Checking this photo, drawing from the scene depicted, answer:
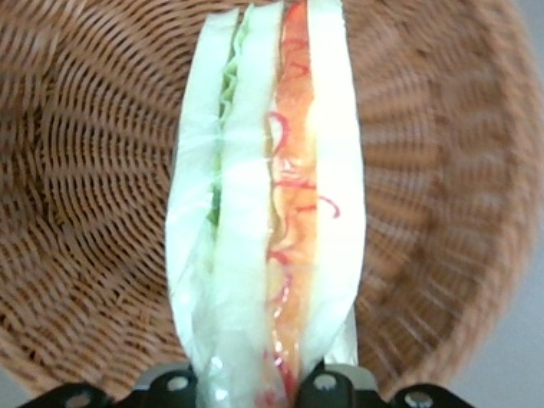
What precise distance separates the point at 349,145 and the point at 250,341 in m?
0.053

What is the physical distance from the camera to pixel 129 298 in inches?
12.26

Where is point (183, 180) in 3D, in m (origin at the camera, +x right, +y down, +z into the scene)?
(-0.022, -0.006, 0.144)

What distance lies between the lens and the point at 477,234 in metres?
0.263

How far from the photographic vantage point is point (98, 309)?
311mm

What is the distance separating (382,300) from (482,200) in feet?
0.251

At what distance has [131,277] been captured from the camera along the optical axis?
0.311 m

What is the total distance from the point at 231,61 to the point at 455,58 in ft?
0.485

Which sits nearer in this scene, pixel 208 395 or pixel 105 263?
pixel 208 395

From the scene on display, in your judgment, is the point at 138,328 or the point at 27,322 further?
the point at 138,328

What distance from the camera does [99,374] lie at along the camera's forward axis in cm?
29.2

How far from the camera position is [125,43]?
0.291 meters

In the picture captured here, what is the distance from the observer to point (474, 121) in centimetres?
26.3

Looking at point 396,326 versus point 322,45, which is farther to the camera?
point 396,326

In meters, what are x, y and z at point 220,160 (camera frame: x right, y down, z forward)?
(-0.013, -0.011, 0.141)

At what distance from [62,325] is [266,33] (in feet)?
0.668

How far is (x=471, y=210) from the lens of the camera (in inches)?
10.58

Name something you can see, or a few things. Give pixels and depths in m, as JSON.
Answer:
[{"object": "sandwich", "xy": [272, 224], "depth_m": 0.131}, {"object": "basket", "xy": [32, 154], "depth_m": 0.306}]
